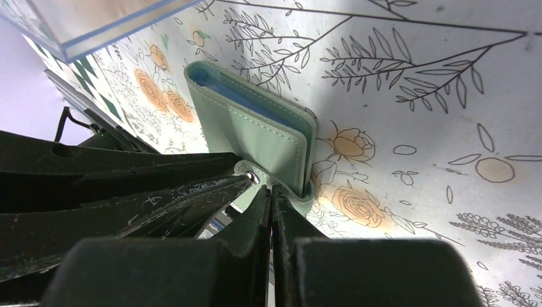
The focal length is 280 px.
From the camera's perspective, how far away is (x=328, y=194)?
146 mm

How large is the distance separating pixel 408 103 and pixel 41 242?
0.122 metres

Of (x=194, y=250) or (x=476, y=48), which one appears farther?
(x=476, y=48)

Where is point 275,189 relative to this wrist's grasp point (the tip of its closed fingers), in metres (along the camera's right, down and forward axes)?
(0.002, -0.002, -0.015)

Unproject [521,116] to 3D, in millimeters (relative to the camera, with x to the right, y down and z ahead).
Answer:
(61, -10, 67)

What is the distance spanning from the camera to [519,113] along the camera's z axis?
0.067 meters

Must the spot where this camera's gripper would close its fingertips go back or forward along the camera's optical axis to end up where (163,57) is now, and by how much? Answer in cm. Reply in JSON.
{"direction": "forward", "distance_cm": 2.5}

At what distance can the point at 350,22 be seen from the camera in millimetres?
81

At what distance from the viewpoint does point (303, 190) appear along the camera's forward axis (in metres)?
0.142

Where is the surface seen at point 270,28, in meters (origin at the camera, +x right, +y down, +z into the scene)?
(-0.001, -0.047, 0.102)

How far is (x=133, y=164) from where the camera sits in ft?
0.401

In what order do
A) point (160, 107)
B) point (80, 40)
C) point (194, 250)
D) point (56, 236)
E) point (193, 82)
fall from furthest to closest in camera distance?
point (160, 107), point (193, 82), point (56, 236), point (80, 40), point (194, 250)

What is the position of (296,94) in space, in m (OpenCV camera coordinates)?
(0.010, -0.026, 0.115)

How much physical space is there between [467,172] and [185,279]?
0.294 feet

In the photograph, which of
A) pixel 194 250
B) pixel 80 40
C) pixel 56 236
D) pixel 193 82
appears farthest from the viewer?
pixel 193 82

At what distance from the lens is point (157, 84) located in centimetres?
21.1

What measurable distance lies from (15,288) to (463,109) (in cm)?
14.5

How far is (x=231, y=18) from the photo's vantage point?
0.112 m

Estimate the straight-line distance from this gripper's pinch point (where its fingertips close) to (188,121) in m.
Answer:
0.104

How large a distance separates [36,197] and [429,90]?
0.141 m

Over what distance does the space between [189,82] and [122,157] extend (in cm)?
5.0

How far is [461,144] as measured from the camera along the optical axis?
8.1cm

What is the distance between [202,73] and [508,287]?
0.163 metres

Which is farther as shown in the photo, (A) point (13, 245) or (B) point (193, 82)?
(B) point (193, 82)

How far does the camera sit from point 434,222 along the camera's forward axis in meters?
0.108

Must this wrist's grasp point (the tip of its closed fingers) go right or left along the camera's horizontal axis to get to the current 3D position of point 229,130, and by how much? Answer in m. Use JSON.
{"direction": "left", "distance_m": 0.023}
